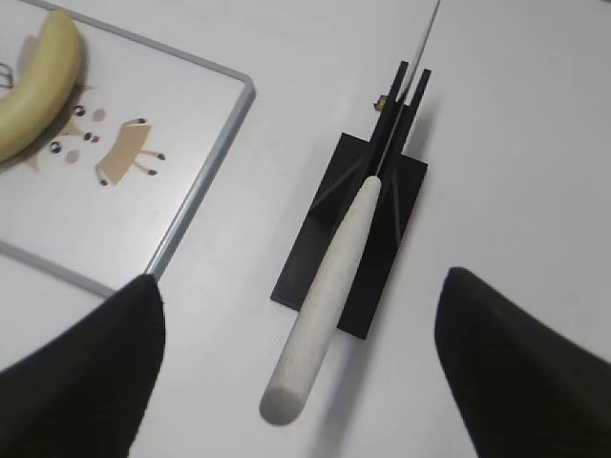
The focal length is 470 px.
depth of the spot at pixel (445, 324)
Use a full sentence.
The spot at pixel (445, 324) lies at roughly 4.4in from the camera.

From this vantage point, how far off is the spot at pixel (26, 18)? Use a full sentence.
The spot at pixel (26, 18) lies at roughly 17.0in from the camera.

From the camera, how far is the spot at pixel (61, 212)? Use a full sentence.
The spot at pixel (61, 212) is at a depth of 14.9in.

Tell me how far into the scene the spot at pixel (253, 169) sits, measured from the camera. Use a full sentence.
The camera sees the spot at pixel (253, 169) at a depth of 15.7in.

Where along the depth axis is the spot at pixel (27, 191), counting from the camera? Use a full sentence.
The spot at pixel (27, 191) lies at roughly 15.0in from the camera.

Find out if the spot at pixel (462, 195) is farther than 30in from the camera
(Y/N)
N

